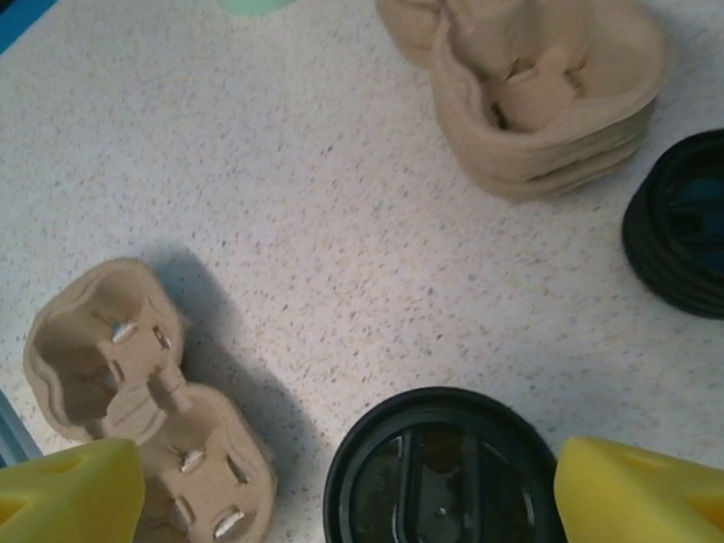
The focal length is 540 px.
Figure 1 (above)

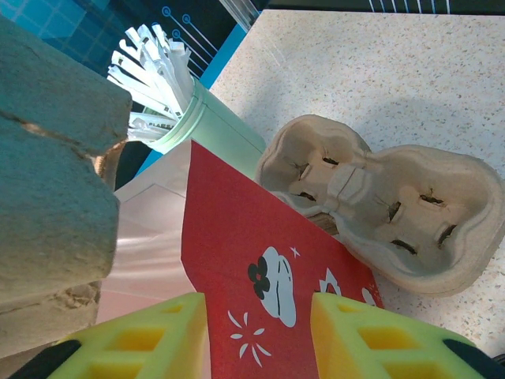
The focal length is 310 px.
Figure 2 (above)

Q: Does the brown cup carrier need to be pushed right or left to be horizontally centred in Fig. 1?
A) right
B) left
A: A
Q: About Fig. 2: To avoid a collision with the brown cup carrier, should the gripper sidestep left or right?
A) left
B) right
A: A
